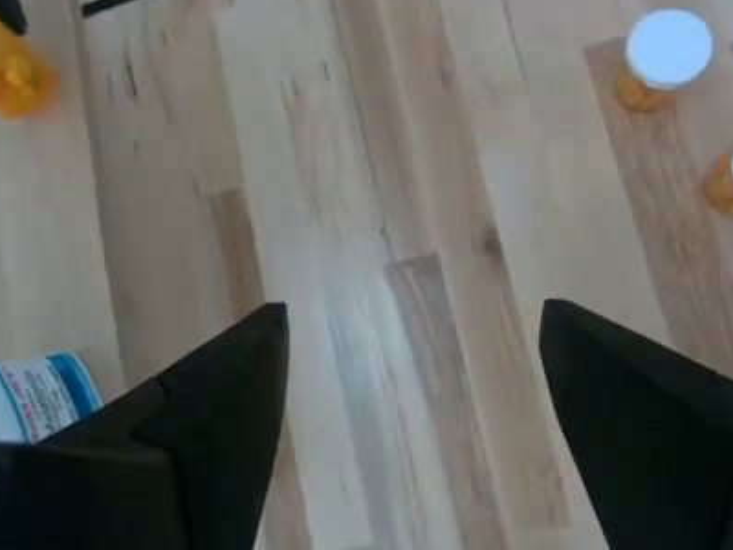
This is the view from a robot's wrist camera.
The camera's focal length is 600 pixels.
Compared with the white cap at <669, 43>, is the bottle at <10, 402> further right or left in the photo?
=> left
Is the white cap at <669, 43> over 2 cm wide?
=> Yes.
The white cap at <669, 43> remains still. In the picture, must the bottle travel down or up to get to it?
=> up
